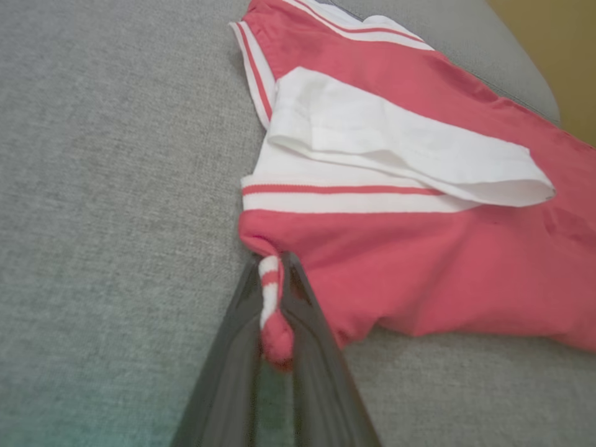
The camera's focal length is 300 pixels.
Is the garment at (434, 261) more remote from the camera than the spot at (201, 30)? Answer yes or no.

no

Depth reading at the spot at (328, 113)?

5.5 inches

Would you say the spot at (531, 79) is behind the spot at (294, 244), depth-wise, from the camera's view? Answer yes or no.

yes

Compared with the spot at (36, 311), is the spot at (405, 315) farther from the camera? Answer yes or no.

yes

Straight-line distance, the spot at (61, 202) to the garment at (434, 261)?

5.0 inches

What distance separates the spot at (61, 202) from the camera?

3.4 inches

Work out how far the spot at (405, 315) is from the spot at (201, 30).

6.8 inches

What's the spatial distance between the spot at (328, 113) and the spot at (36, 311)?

5.0 inches

